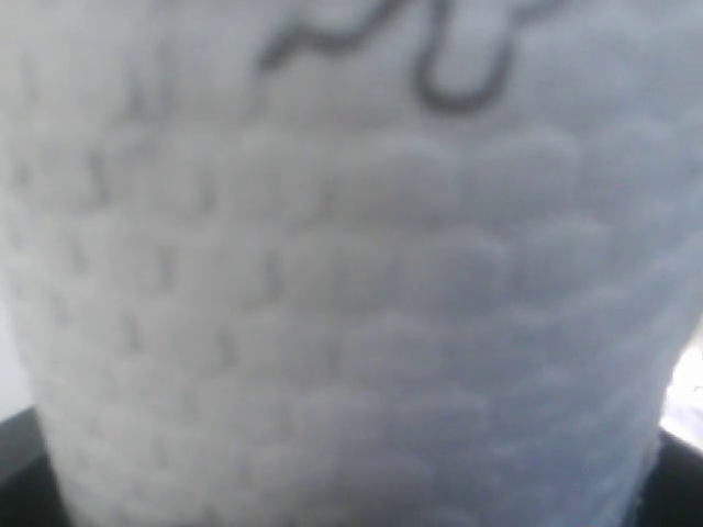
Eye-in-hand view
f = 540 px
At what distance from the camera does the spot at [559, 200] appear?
5 cm

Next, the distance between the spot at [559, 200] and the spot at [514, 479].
3 cm

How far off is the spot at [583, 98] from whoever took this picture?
5 cm

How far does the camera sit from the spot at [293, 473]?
5 cm

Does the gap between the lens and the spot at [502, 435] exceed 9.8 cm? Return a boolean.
false

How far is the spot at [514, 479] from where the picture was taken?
6 cm

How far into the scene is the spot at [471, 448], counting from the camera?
6 cm

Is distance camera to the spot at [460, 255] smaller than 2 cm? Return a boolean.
false

